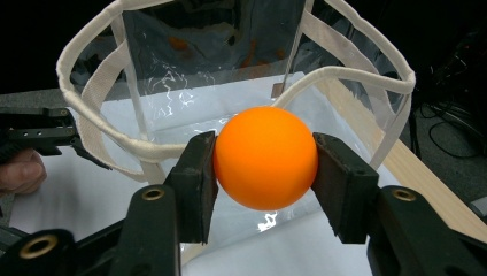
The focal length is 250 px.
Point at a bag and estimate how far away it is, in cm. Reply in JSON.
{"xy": [171, 63], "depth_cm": 35.3}
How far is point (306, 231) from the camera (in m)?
0.308
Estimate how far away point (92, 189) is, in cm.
31.5
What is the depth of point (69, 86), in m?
0.156
